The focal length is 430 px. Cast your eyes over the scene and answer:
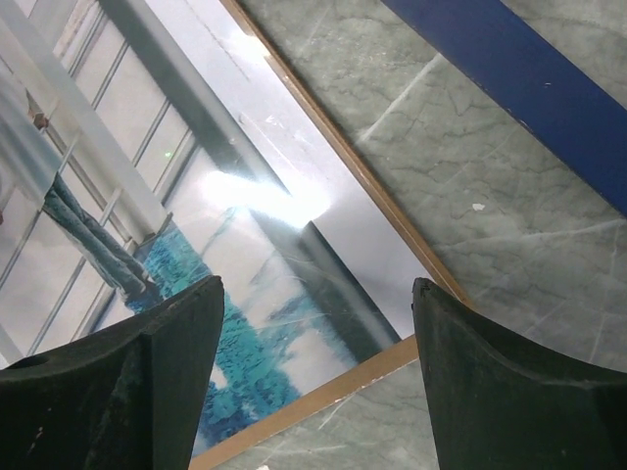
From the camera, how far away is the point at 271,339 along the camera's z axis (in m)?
0.20

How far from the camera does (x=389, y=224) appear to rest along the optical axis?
162 millimetres

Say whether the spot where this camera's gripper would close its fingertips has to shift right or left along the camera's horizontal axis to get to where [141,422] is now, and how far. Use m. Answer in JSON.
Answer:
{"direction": "left", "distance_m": 0.036}

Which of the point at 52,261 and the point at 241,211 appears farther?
the point at 52,261

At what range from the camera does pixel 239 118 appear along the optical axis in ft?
0.58

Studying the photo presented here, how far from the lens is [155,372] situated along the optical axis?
0.09m

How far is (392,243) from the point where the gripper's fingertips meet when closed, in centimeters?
3.6

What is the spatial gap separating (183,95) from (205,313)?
10.3cm

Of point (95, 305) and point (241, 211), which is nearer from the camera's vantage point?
point (241, 211)

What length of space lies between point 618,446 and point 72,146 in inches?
9.52

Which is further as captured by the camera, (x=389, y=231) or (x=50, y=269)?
(x=50, y=269)

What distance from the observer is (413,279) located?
0.536ft

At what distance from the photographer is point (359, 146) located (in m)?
0.17

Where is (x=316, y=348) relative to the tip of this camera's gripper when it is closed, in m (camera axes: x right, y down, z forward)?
(0.000, 0.032, 0.040)

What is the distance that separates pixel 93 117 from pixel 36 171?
5.5 cm

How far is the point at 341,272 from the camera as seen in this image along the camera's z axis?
17.5 cm

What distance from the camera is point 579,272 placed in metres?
0.14

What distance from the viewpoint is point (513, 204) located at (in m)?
0.15

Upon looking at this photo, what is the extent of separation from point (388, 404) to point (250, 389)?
6.9 cm

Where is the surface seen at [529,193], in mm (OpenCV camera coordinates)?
(76, -15, 145)

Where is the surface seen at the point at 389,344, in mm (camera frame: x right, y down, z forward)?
(32, 45, 175)

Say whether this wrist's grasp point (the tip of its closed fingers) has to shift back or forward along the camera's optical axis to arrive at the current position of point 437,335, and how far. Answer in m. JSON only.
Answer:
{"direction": "back", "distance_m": 0.037}

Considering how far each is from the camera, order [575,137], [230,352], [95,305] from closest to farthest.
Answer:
[575,137] < [230,352] < [95,305]

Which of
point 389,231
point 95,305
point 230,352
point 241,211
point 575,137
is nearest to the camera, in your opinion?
point 575,137

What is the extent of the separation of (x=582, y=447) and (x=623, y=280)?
0.375 ft

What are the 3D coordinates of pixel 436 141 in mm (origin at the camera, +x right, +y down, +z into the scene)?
(45, -34, 153)

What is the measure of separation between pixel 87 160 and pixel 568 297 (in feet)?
0.73
